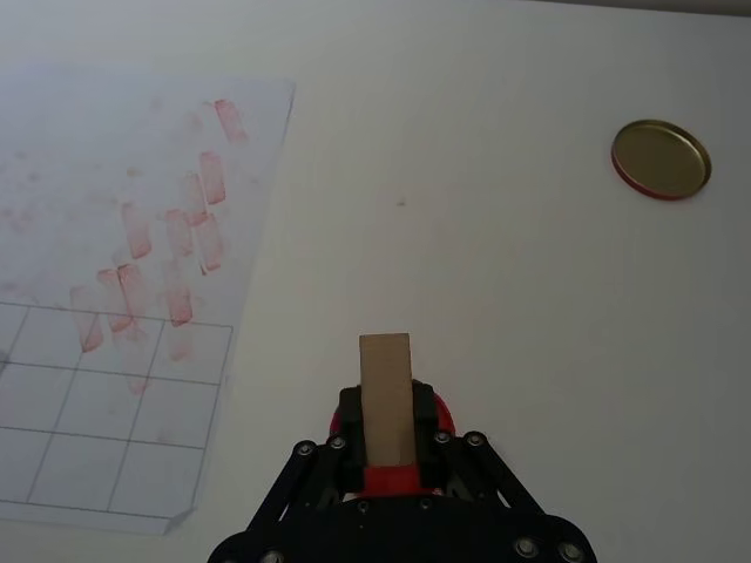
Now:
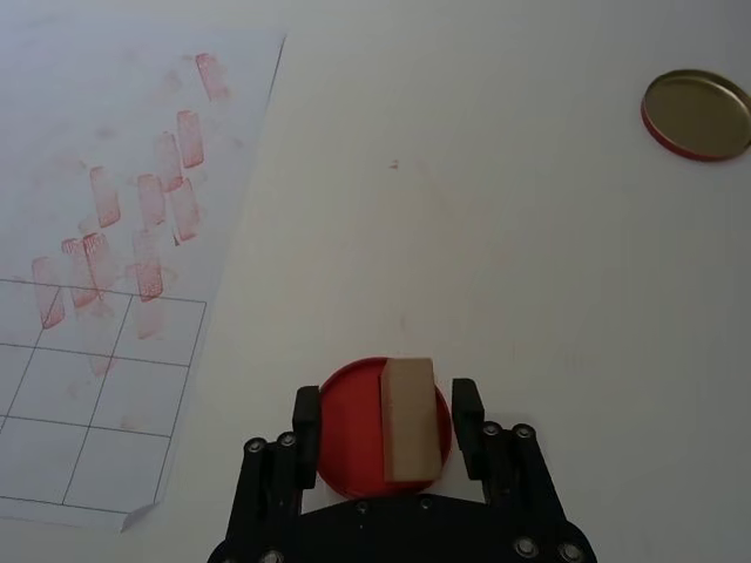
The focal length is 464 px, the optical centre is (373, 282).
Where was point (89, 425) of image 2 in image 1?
[129, 439]
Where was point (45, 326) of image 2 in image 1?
[84, 350]
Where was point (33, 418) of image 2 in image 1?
[77, 433]
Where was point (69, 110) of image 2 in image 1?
[100, 151]
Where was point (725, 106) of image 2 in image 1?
[682, 151]
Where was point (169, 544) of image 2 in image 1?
[207, 545]
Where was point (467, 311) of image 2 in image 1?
[465, 332]
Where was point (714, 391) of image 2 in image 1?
[677, 399]
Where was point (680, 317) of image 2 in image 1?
[648, 336]
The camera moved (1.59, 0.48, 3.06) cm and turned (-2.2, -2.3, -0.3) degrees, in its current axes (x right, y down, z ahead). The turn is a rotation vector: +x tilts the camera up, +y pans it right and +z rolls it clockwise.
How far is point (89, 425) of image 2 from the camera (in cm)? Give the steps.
In image 1: (129, 439)
Lens distortion: small
Without the rotation = (129, 439) rotated by (2.2, 2.3, 0.3) degrees = (154, 415)
Parallax in x = 154 − 89 = 65 px
Pixels from centre = 154 − 373 = -219 px
Depth = (focal length × move right − pixels from centre × move ahead) ÷ parallax = (464 × 1.59 − (-219) × 3.06) ÷ 65 = (737.76 − (-670.14)) ÷ 65 = 1407.9 ÷ 65 = 21.7 cm
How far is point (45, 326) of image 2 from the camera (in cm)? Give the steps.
In image 1: (84, 350)
Lens distortion: small
Without the rotation = (84, 350) rotated by (2.2, 2.3, 0.3) degrees = (110, 329)
Parallax in x = 110 − 45 = 65 px
Pixels from centre = 110 − 373 = -263 px
Depth = (focal length × move right − pixels from centre × move ahead) ÷ parallax = (464 × 1.59 − (-263) × 3.06) ÷ 65 = (737.76 − (-804.78)) ÷ 65 = 1542.54 ÷ 65 = 23.7 cm
